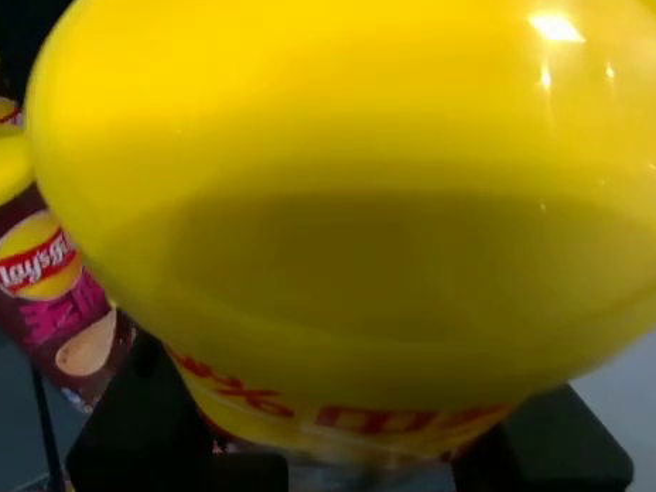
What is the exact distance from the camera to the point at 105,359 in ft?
0.762

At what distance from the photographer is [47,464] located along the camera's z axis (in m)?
0.269

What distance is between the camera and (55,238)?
0.183 metres

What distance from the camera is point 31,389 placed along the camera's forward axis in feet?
1.005

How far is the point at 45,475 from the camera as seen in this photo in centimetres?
26.5

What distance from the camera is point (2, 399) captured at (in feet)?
0.988

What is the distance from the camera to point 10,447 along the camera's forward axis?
27.7cm

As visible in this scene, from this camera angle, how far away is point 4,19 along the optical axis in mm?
347

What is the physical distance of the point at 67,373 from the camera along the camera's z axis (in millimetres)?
233
